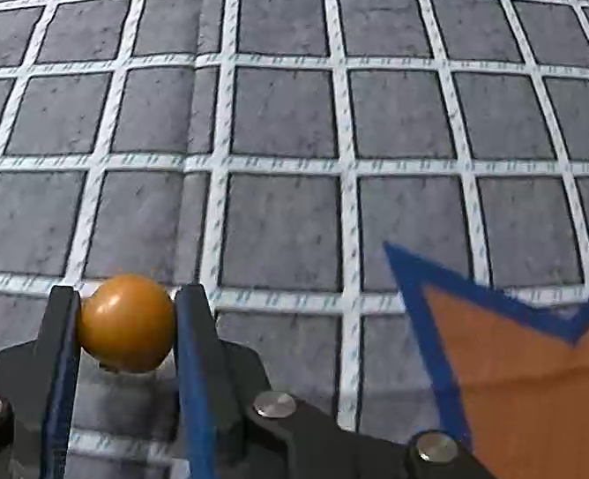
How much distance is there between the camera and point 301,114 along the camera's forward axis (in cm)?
17.4

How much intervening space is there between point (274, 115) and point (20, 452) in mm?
132

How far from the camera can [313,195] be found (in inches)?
6.33

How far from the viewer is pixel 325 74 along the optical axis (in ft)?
0.597

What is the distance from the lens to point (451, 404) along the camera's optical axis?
0.447ft

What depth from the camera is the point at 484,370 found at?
140 mm

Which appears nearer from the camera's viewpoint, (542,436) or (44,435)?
(44,435)

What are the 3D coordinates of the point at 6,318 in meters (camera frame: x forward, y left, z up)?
(0.138, 0.080, -0.025)

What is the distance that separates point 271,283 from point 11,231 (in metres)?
0.081

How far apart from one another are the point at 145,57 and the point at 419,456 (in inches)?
6.36

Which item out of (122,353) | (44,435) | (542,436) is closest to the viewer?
(44,435)

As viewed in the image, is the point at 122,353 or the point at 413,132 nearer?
the point at 122,353

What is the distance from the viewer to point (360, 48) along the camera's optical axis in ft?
0.615

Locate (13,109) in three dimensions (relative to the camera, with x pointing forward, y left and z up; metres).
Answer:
(0.170, 0.099, 0.046)

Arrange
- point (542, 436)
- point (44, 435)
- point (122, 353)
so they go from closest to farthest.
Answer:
point (44, 435)
point (122, 353)
point (542, 436)

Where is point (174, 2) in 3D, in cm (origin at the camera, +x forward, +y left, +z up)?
(19.5, 4.4, 9.3)

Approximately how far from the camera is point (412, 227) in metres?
0.158

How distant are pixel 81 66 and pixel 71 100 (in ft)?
0.054

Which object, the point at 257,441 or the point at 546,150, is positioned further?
the point at 546,150

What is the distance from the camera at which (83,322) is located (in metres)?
0.107

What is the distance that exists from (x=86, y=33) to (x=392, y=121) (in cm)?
12.0

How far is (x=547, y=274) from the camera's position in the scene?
0.153m

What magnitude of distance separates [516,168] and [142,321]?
0.419ft
